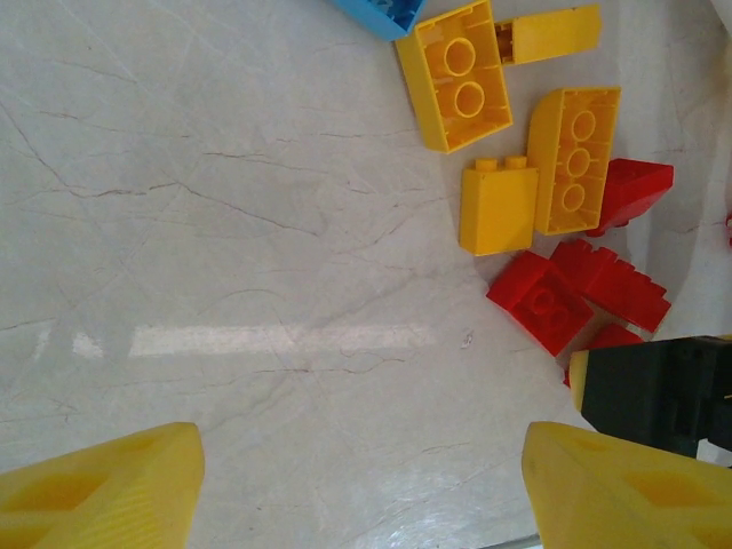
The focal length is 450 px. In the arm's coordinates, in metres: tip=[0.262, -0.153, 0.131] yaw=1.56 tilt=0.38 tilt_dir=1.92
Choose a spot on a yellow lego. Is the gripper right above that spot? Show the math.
Yellow lego: pixel (451, 60)
Spot straight below the gripper: (267, 279)
Error right in the image ≈ 0.073 m
Error up in the image ≈ 0.087 m
Image right, in the arm's axes = (cos(yaw), sin(yaw)) = (cos(1.56), sin(1.56)) = (0.011, 1.000)
Image up, in the arm's axes = (-sin(yaw), cos(yaw)) = (-1.000, 0.011)
Move = error right × image right + error up × image up = 0.073 × (0.011, 1.000) + 0.087 × (-1.000, 0.011) = (-0.086, 0.074) m
Goal = tip + move = (0.262, -0.153) + (-0.086, 0.074) = (0.176, -0.079) m
Length of the move = √((-0.086)² + 0.074²) = 0.113 m
Lined up (within 0.02 m)? 0.113 ≥ 0.02, so no
